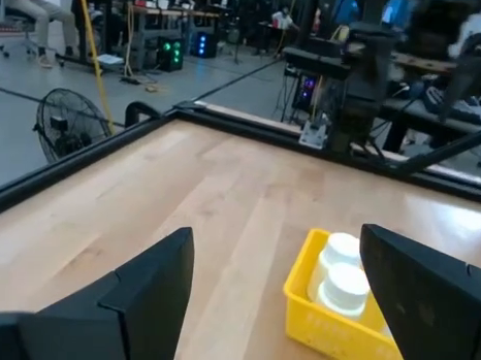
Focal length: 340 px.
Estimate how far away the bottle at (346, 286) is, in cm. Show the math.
Actual span ≈ 4.2 cm
Endpoints: (335, 311), (356, 266)
Span in the image = √((356 − 335)² + (311 − 266)²) = 50 px
Distance from the camera = focal length × actual span / span in the image = 340 × 4.2 / 50 = 28.6 cm
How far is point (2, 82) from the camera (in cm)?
293.3
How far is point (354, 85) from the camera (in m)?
0.627
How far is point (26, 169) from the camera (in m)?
1.834
